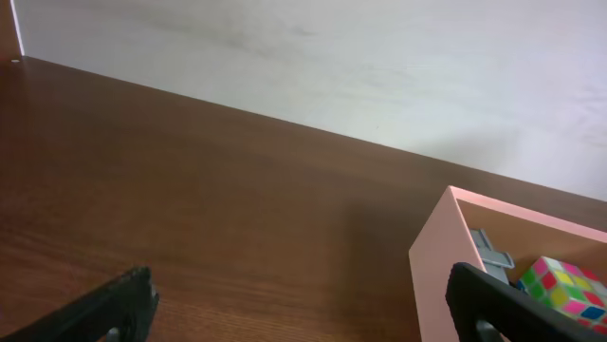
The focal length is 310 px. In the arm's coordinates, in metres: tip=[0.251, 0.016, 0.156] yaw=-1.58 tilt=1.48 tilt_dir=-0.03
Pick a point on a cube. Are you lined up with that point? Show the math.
Cube: at (563, 285)
Where the gripper would land if lowered straight down: below the picture
Gap right in the picture ≈ 0.276 m
Gap up in the picture ≈ 0.125 m
Picture right, in the arm's axes = (cos(yaw), sin(yaw)) = (cos(-1.58), sin(-1.58)) = (-0.009, -1.000)
Picture up, in the arm's axes = (-sin(yaw), cos(yaw)) = (1.000, -0.009)
Move = gap right × picture right + gap up × picture up = 0.276 × (-0.009, -1.000) + 0.125 × (1.000, -0.009) = (0.123, -0.277) m
Target = tip + move = (0.251, 0.016) + (0.123, -0.277) = (0.374, -0.261) m
Distance to move = √(0.123² + (-0.277)²) = 0.303 m
Lined up (within 0.02 m)? 0.303 ≥ 0.02, so no
